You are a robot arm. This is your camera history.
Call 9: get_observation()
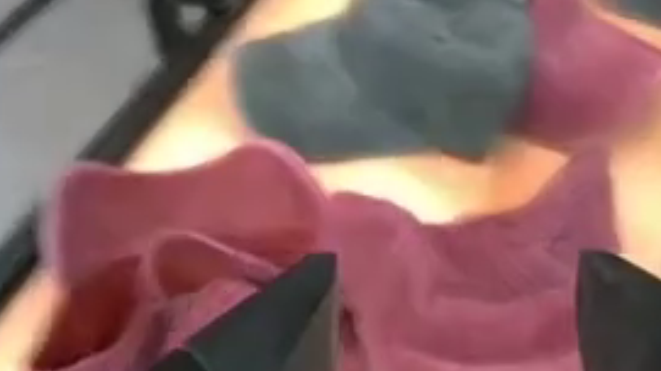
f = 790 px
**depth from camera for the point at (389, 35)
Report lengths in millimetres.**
525 mm

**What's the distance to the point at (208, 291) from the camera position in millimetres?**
447 mm

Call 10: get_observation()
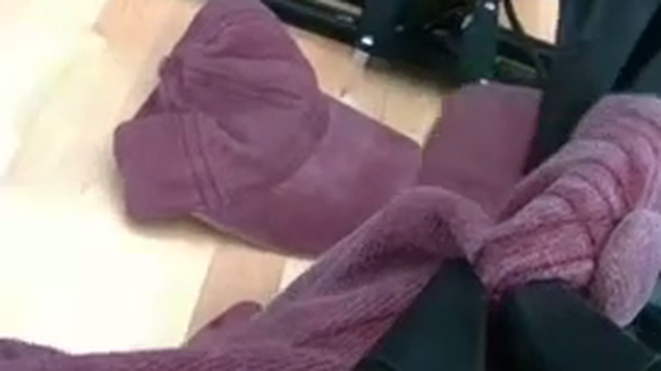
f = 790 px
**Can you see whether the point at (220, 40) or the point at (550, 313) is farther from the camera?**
The point at (220, 40)

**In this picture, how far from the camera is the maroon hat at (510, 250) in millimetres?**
110 mm

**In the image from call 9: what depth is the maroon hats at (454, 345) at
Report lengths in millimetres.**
370 mm

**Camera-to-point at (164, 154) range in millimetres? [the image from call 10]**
517 mm

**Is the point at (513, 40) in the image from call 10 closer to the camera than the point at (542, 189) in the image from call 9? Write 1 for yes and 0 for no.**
0

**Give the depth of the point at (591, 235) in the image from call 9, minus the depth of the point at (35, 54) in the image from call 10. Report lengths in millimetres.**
-190 mm

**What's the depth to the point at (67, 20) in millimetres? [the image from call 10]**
610 mm

